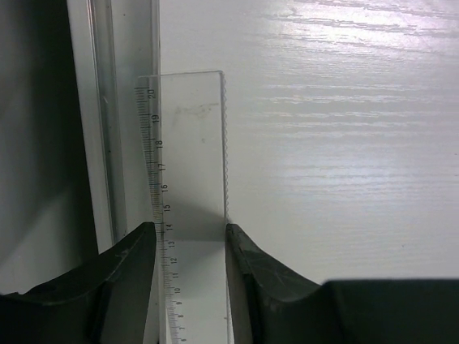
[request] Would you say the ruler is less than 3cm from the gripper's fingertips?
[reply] no
